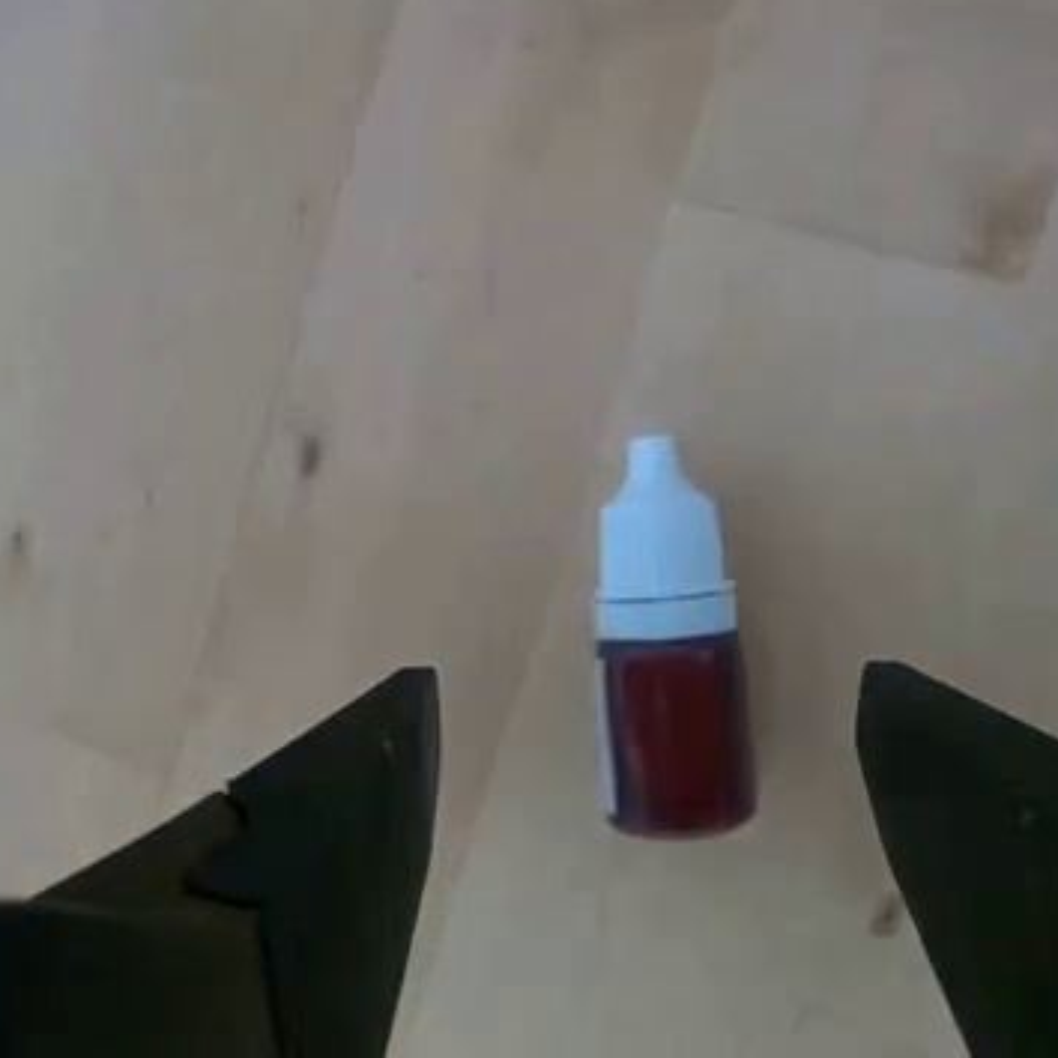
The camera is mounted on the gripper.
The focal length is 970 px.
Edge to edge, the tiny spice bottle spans 0.016 m.
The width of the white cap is 0.014 m.
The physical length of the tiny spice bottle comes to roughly 0.048 m.
